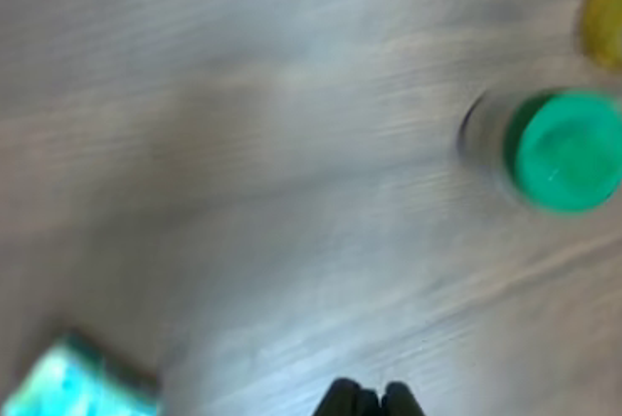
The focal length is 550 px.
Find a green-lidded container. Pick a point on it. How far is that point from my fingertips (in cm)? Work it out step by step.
Where the fingertips would meet: at (364, 407), depth ≈ 9.5 cm
Green-lidded container: at (545, 137), depth ≈ 28.6 cm
Ahead = object depth - fingertip depth = 28.6 - 9.5 = 19.1 cm
Right of the fingertips ≈ 9.3 cm
Down from the fingertips ≈ -7.4 cm
Total distance = √(ahead² + right² + down²) = √(19.1² + 9.3² + (-7.4)²) = 22.5 cm
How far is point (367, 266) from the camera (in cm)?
36.8
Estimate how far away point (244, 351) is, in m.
0.36
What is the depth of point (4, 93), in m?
0.30
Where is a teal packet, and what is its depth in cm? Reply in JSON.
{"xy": [83, 408], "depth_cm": 32.3}
